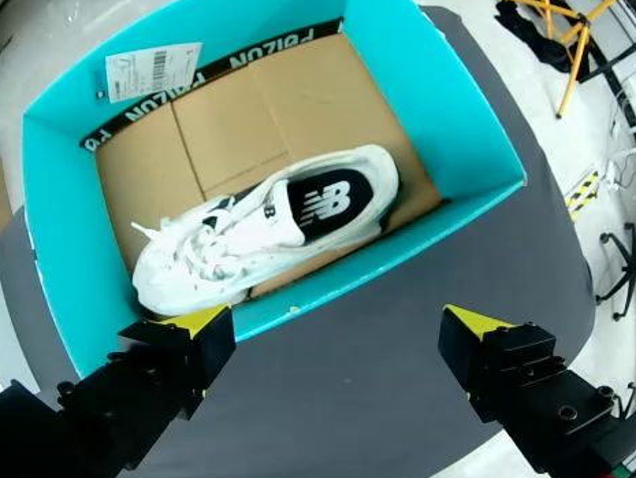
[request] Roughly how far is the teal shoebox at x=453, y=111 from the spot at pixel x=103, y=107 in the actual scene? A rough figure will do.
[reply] approx. 38 cm
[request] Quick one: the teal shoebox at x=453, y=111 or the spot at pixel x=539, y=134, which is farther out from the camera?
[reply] the spot at pixel x=539, y=134
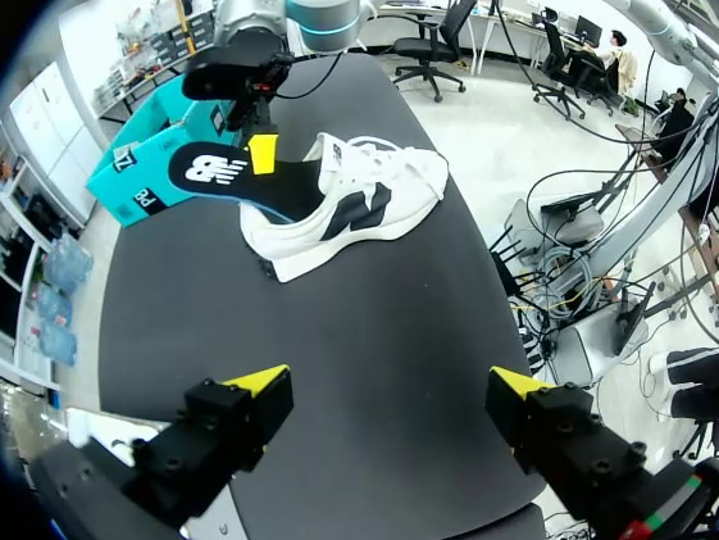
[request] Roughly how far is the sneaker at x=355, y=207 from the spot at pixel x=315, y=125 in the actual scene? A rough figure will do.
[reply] approx. 32 cm
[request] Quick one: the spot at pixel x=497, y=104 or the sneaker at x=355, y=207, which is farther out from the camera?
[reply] the spot at pixel x=497, y=104
